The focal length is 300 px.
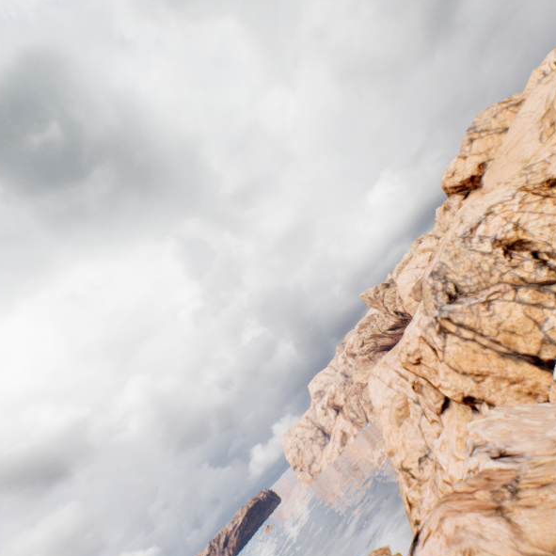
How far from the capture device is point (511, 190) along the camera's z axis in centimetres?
2639

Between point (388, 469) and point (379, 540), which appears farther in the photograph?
point (388, 469)

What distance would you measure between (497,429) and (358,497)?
80692mm

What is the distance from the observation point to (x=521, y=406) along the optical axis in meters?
16.5

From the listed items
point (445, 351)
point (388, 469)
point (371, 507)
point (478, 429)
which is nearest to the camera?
point (478, 429)

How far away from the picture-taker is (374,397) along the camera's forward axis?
57138mm

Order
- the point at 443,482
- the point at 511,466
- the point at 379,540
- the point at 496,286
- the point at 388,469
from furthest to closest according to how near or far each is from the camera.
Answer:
the point at 388,469
the point at 379,540
the point at 443,482
the point at 496,286
the point at 511,466

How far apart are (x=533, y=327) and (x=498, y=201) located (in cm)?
1111

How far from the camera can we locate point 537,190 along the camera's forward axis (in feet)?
83.0

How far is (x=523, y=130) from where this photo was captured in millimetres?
32320

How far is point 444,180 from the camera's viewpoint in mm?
48168

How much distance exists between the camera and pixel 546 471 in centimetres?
1086

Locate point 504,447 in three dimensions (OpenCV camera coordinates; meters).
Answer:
(10.10, 7.55, 13.31)

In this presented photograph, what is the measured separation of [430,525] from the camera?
37.2 ft

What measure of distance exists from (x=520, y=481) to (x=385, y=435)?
49229mm

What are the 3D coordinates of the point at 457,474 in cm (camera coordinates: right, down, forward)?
(1805, 1974, 2991)

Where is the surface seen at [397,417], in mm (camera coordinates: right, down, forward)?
(20624, 24021, 51414)

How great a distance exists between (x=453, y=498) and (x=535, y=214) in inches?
920

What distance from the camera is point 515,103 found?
4277 cm

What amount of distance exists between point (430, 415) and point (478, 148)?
37.8 m

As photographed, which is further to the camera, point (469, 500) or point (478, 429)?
point (478, 429)

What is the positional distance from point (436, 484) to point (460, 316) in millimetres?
19947

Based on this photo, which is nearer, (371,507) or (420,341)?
(420,341)
